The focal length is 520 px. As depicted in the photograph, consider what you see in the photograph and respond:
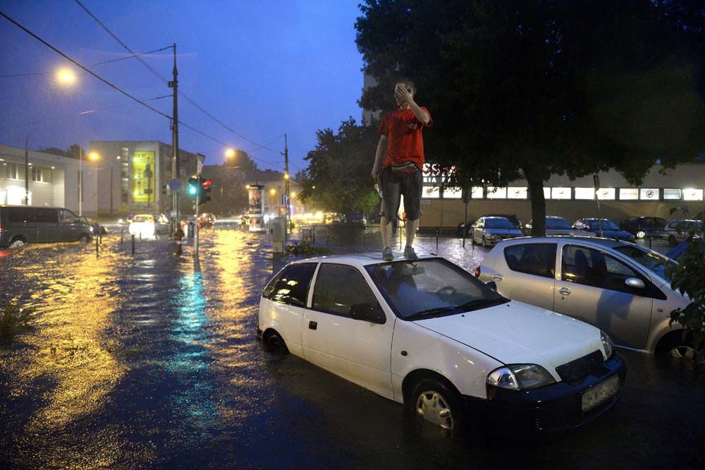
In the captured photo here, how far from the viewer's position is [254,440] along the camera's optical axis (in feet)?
13.8

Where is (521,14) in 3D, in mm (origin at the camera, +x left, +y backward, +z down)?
(-4402, -13570, -5743)

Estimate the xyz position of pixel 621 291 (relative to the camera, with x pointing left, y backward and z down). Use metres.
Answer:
(-3.21, -6.21, 0.68)

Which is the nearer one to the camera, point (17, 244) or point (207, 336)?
point (207, 336)

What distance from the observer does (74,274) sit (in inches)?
602

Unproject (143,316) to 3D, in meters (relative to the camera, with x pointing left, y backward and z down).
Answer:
(3.78, -9.41, 1.47)

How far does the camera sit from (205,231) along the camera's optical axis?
45.8 meters

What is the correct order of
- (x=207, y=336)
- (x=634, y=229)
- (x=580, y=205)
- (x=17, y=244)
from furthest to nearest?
(x=580, y=205) > (x=634, y=229) > (x=17, y=244) > (x=207, y=336)

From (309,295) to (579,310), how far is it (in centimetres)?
344

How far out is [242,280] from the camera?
14227 mm

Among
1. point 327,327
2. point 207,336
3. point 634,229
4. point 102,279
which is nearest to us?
point 327,327

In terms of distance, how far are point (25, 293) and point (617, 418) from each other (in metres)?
12.2

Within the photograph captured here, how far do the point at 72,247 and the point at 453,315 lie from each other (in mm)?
25514

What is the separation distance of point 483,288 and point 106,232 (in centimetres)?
3979

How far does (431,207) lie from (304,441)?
40.4m

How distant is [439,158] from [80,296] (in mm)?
10472

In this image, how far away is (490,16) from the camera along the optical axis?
13.5 metres

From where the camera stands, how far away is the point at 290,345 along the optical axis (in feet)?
19.4

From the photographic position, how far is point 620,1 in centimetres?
1295

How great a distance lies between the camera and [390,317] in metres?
4.55

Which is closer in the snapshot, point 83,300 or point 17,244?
point 83,300

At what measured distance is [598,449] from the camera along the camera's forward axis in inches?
154

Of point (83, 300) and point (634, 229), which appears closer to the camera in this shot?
point (83, 300)
